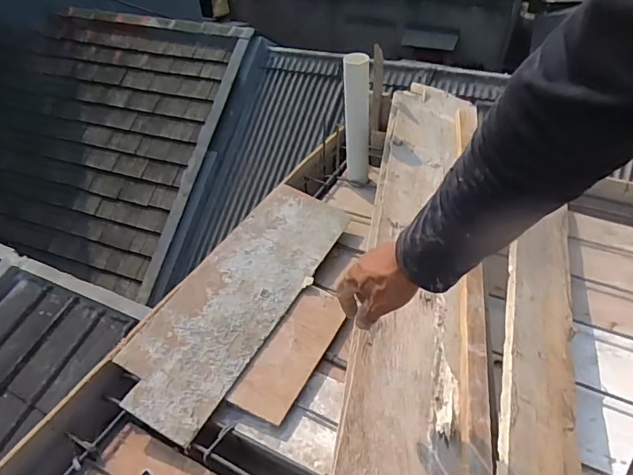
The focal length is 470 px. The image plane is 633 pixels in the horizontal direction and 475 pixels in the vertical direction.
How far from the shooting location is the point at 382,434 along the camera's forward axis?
0.65m

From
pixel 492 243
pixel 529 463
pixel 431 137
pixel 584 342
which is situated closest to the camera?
pixel 492 243

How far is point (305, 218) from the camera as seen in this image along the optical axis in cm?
117.9

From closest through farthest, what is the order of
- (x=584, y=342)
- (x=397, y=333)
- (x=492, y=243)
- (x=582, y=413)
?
1. (x=492, y=243)
2. (x=397, y=333)
3. (x=582, y=413)
4. (x=584, y=342)

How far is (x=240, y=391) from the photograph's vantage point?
862 millimetres

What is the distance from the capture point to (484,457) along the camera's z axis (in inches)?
24.86

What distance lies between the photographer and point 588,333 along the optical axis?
962 mm

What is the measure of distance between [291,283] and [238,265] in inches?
5.03

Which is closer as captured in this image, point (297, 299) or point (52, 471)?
point (52, 471)

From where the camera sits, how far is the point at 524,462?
646 millimetres

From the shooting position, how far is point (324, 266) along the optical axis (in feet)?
3.66

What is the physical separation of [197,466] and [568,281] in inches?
32.16

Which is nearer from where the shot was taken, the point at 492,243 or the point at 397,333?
the point at 492,243

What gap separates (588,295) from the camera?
1.04 meters

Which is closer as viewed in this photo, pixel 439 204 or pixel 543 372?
pixel 439 204

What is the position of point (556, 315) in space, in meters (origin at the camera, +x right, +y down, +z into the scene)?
(0.452, 0.147, 0.890)

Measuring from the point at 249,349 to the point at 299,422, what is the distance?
17.0 centimetres

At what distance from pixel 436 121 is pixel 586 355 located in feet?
2.24

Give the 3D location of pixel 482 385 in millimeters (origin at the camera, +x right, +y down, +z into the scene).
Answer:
(246, 219, 699)

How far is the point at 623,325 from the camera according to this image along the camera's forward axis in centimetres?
99.6

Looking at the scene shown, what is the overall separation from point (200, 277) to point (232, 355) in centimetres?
19.6

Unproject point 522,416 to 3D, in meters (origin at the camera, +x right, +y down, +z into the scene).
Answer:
(0.297, 0.257, 0.679)

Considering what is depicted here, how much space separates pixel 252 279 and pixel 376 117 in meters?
0.66
